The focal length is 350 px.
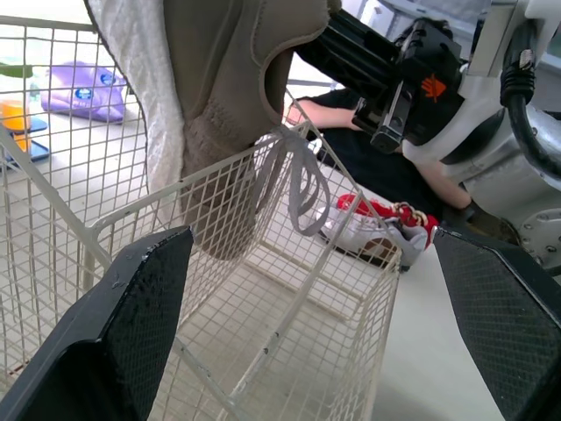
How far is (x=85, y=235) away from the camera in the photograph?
0.117m

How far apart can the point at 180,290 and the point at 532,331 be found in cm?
7.7

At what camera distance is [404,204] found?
22.32 inches

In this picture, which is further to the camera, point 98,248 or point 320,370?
point 320,370

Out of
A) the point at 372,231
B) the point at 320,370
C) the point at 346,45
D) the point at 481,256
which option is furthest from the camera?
the point at 372,231

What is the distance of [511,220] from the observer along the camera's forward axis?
0.206 m

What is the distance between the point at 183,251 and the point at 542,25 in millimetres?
155

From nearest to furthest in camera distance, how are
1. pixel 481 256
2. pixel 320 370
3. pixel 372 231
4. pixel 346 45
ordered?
pixel 481 256
pixel 346 45
pixel 320 370
pixel 372 231

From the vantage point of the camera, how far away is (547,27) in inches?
5.14

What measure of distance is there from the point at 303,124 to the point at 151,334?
0.230 m

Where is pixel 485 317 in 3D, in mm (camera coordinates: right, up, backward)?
(45, -24, -75)

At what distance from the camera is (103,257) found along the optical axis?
4.75 inches

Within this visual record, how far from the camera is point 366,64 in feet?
0.550

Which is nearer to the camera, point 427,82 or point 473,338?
point 473,338

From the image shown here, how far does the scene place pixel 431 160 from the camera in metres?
0.199

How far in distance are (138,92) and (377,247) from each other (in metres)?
0.392

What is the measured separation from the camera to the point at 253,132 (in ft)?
0.597

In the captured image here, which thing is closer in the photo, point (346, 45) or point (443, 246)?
point (443, 246)

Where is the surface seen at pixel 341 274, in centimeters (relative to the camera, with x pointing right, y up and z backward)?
(8.0, -8.9, -45.6)

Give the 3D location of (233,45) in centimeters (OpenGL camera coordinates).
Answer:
(-2.1, 7.1, -14.9)

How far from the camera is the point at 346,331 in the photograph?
1.238 feet

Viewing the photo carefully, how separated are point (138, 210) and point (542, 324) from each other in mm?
124

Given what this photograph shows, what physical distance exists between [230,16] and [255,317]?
0.280 metres
